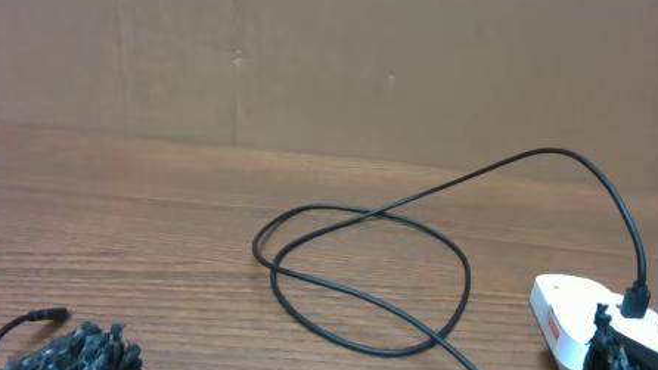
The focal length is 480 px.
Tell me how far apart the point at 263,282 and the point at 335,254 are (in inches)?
2.87

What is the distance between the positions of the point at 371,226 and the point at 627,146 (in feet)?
1.189

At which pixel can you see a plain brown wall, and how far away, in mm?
(375, 33), 563 mm

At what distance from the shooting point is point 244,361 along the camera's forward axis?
32.1 cm

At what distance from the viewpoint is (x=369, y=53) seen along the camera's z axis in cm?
57.4

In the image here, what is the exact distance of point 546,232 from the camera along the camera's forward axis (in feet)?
1.601

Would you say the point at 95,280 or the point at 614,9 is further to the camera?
the point at 614,9

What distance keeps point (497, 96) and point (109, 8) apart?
19.08 inches

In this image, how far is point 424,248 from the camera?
44.8 cm

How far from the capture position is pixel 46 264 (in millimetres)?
400

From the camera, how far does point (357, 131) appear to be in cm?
61.7

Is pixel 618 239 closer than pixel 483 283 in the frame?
No

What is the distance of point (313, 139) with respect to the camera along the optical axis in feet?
2.062

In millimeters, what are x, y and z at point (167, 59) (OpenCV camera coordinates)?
(-201, -157, 607)

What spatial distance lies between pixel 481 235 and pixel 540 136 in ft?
0.645

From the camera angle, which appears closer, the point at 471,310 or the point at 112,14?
the point at 471,310

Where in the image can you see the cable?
(375, 280)

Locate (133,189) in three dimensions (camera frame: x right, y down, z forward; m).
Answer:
(-0.207, 0.004, 0.522)

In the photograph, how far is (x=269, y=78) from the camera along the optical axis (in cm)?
60.2
